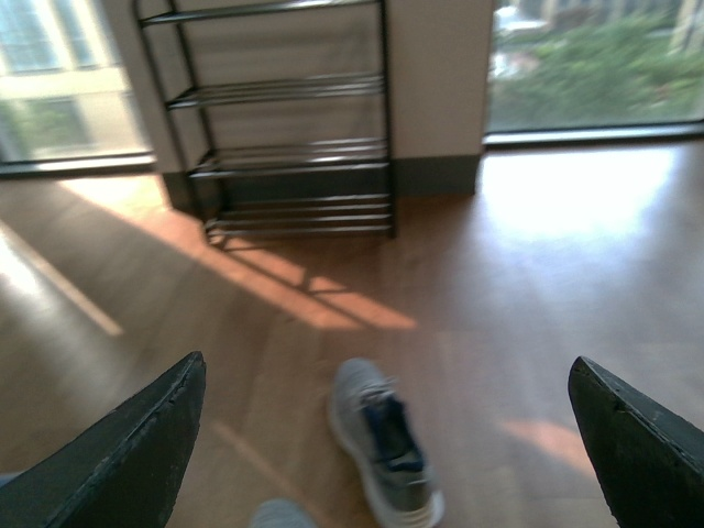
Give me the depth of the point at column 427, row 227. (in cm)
It's roughly 117.0 cm from the lens.
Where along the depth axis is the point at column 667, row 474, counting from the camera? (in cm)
7.1 cm, roughly.
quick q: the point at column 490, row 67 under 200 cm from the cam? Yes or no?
yes
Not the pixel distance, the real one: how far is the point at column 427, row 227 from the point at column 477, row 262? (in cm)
Around 20.8 cm, point to point.
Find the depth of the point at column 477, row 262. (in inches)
Approximately 39.7 in.
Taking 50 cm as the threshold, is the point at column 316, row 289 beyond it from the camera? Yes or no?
yes
